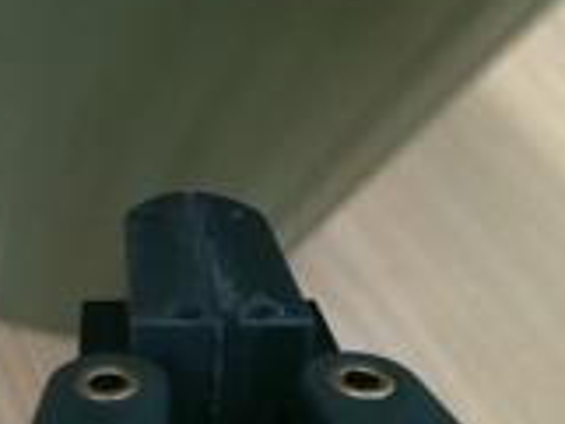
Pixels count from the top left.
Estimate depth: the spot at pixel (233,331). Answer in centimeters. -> 7.9 centimeters
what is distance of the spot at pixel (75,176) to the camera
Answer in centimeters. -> 14.0 centimeters
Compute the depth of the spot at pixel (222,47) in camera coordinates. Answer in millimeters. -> 113 millimeters
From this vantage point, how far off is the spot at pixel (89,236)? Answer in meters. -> 0.158 meters
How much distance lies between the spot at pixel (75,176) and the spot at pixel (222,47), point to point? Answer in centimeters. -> 4.4 centimeters
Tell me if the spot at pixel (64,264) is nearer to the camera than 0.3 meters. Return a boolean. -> True
